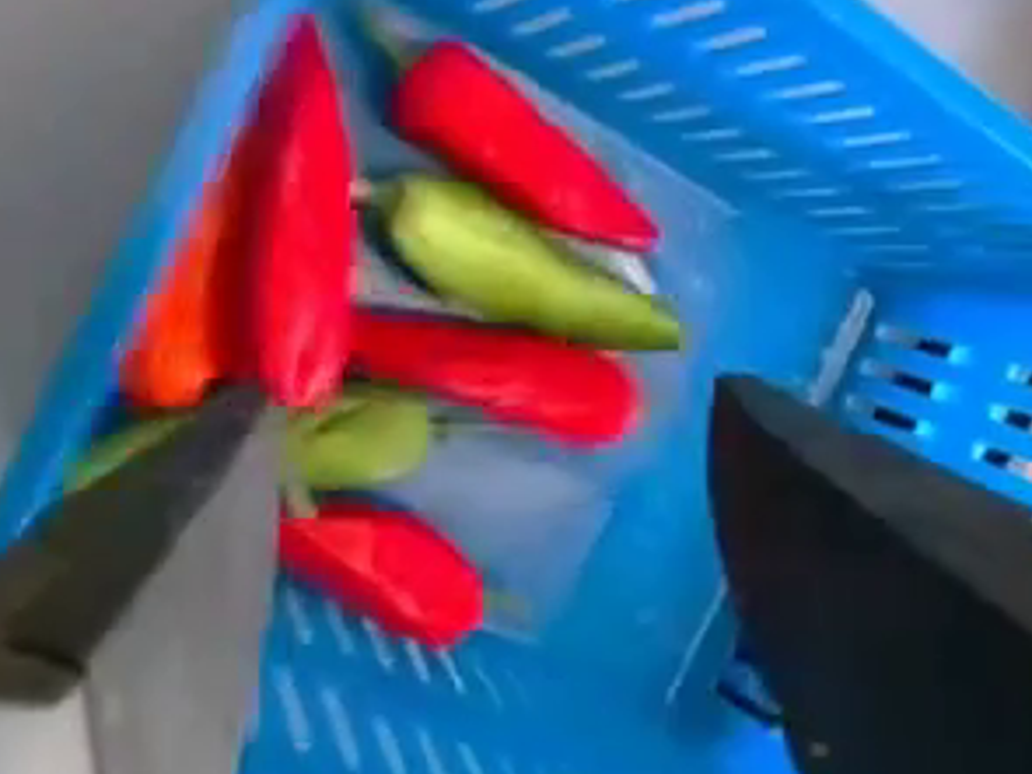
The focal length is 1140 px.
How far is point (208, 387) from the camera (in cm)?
14.9
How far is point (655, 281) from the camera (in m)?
0.195
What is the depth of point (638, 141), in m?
0.189
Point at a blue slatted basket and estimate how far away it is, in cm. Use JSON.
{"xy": [844, 78], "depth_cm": 14.5}
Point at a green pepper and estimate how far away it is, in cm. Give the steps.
Position in the image: (516, 260)
Opposite edges: (494, 321), (547, 234)
Span in the image = √((547 − 494)² + (321 − 234)²) = 102 px
Real span ≈ 1.6 cm
Distance = focal length × real span / span in the image = 1140 × 1.6 / 102 = 17.9 cm
